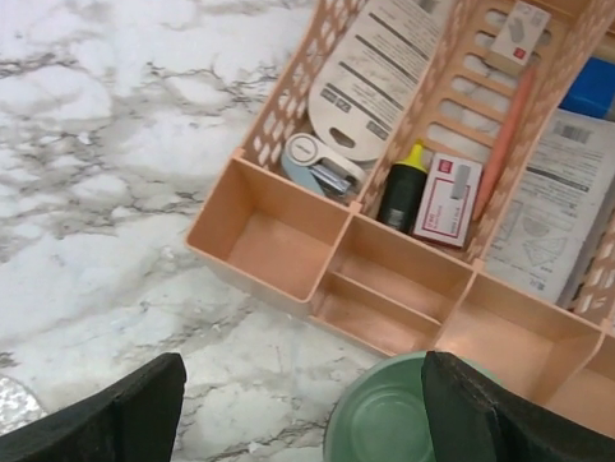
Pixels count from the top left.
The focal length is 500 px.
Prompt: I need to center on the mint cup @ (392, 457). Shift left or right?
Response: right

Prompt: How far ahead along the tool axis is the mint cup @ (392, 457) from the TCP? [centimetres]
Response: 4.9

